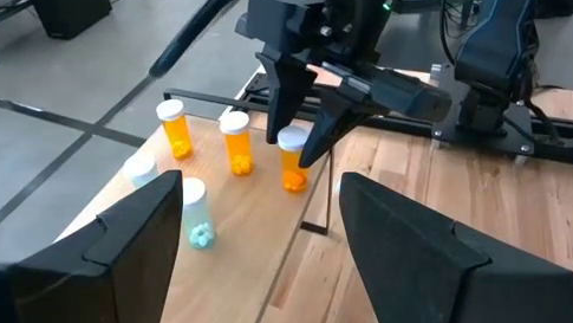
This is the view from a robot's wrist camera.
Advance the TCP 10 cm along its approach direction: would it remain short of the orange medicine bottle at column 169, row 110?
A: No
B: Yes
B

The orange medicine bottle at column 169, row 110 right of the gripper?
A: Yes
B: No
B

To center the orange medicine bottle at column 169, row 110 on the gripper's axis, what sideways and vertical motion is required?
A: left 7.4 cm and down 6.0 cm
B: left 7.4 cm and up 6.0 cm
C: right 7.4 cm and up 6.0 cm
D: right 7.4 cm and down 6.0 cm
A

